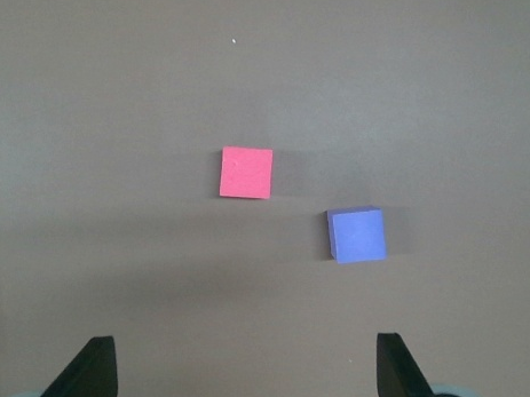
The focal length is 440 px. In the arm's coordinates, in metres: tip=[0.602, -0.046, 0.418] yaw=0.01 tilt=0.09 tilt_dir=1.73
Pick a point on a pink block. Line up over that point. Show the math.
Pink block: at (246, 165)
Where the gripper would land: (269, 219)
Error right in the picture ≈ -0.025 m
Error up in the picture ≈ 0.070 m
Picture right, in the arm's axes = (cos(yaw), sin(yaw)) = (cos(0.01), sin(0.01)) = (1.000, 0.010)
Picture up, in the arm's axes = (-sin(yaw), cos(yaw)) = (-0.010, 1.000)
Move = error right × picture right + error up × picture up = -0.025 × (1.000, 0.010) + 0.070 × (-0.010, 1.000) = (-0.026, 0.070) m
New position = tip + move = (0.602, -0.046) + (-0.026, 0.070) = (0.576, 0.024) m
Length of the move = √((-0.026)² + 0.070²) = 0.075 m
Lined up before moving (within 0.02 m)? 0.075 ≥ 0.02, so no
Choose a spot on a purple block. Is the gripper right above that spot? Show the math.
Purple block: at (356, 228)
Where the gripper would land: (269, 219)
Error right in the picture ≈ 0.104 m
Error up in the picture ≈ -0.006 m
Picture right, in the arm's axes = (cos(yaw), sin(yaw)) = (cos(0.01), sin(0.01)) = (1.000, 0.010)
Picture up, in the arm's axes = (-sin(yaw), cos(yaw)) = (-0.010, 1.000)
Move = error right × picture right + error up × picture up = 0.104 × (1.000, 0.010) + (-0.006) × (-0.010, 1.000) = (0.104, -0.005) m
New position = tip + move = (0.602, -0.046) + (0.104, -0.005) = (0.706, -0.051) m
Length of the move = √(0.104² + (-0.005)²) = 0.104 m
Lined up (within 0.02 m)? 0.104 ≥ 0.02, so no
